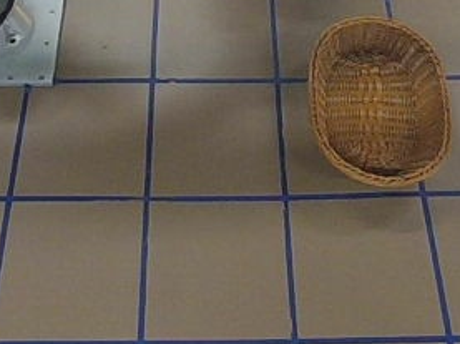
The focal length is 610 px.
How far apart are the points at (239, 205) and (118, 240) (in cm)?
21.4
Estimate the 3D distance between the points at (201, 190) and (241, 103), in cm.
19.0
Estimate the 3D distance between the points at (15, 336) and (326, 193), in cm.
55.7
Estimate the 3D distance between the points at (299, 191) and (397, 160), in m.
0.18
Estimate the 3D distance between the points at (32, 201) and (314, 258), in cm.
49.1
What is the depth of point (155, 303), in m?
0.98
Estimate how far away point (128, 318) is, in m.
0.97
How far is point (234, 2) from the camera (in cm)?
128.1
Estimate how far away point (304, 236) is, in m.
1.03
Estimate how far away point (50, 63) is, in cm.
119.1
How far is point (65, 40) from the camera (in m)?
1.23
